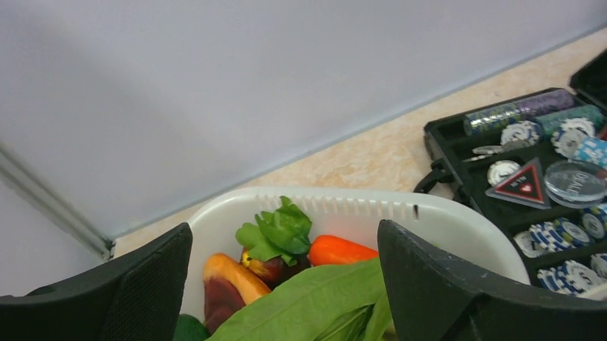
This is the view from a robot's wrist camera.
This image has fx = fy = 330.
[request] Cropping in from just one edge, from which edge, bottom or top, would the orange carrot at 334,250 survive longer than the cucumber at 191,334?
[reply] bottom
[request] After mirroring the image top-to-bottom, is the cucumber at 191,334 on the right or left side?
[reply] left
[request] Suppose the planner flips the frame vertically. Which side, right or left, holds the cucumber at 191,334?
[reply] left
